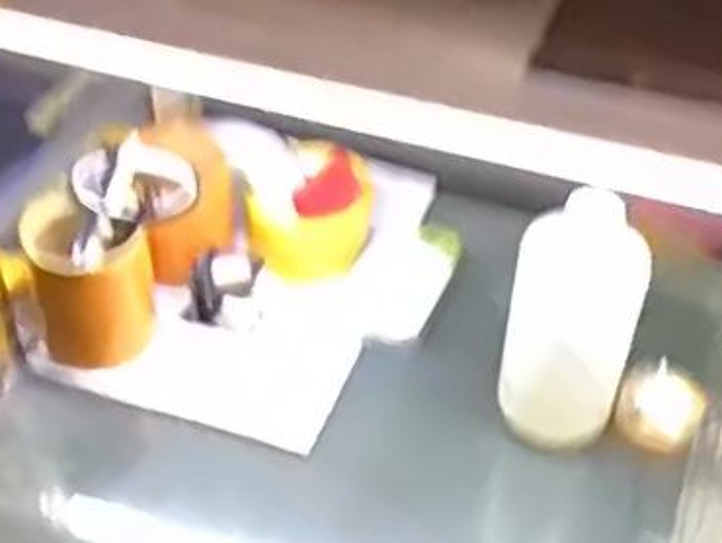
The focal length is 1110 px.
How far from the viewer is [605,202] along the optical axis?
628mm

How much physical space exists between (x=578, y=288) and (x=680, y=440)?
0.14m

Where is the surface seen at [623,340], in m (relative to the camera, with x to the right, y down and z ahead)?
(0.158, 0.042, 0.679)

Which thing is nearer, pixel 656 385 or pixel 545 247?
pixel 545 247

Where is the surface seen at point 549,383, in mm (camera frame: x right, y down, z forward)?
(115, 69, 684)

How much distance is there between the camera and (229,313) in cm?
79.7

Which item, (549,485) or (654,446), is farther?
(549,485)

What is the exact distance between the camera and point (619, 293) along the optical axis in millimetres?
660

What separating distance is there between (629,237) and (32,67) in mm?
542

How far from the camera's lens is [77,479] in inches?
29.22

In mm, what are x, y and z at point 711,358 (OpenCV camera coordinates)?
(238, 59, 770)

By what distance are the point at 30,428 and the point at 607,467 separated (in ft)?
1.36

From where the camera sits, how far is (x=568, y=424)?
70.5 cm

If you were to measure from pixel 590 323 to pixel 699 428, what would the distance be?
12.1 centimetres

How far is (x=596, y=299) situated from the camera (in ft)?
2.17

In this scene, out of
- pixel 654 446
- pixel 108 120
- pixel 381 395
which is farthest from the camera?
pixel 108 120

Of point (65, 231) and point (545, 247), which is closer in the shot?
point (545, 247)

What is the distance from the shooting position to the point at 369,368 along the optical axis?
79.1 centimetres

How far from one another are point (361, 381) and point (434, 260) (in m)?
0.11

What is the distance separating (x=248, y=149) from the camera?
89.6 cm

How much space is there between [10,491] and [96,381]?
10.0 cm

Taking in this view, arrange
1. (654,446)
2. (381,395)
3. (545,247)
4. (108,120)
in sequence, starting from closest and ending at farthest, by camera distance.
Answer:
(545,247) → (654,446) → (381,395) → (108,120)

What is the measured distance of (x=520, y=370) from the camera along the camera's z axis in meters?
0.68
